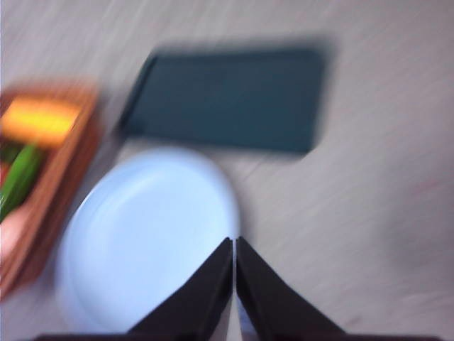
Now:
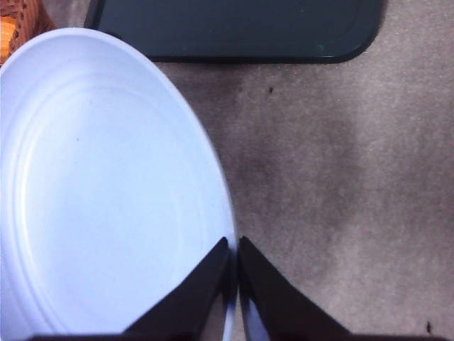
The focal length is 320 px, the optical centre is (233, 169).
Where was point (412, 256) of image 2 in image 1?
[339, 277]
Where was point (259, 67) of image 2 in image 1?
[247, 155]
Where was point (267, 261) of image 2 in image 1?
on the gripper
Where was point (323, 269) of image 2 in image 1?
hidden
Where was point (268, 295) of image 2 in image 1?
on the gripper
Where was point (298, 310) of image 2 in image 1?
on the gripper
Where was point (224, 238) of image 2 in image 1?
on the gripper
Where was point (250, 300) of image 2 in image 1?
on the gripper
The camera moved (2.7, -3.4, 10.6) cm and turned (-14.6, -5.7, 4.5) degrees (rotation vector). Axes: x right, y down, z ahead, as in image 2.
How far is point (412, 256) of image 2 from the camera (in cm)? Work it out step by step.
In image 1: (339, 277)
Lens distortion: small
Corrected for the turn = (339, 277) rotated by (14.6, 5.7, -4.5) degrees = (375, 184)
Disparity in y = 184 - 256 = -72 px
Pixels from centre = 184 - 169 = 15 px
Depth = (focal length · move down - pixels from centre · move ahead) / disparity = (320 · (-3.4) - 15 · 10.6) / (-72) = (-1088 - 159) / (-72) = -1247 / (-72) = 17.3 cm
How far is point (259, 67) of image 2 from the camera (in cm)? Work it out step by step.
In image 1: (247, 155)
Lens distortion: small
Corrected for the turn = (247, 155) rotated by (14.6, 5.7, -4.5) degrees = (276, 68)
Disparity in x = 276 - 259 = 17 px
Pixels from centre = 276 - 233 = 43 px
Depth = (focal length · move right - pixels from centre · move ahead) / disparity = (320 · 2.7 - 43 · 10.6) / 17 = (864 - 455.8) / 17 = 408.2 / 17 = 24.0 cm
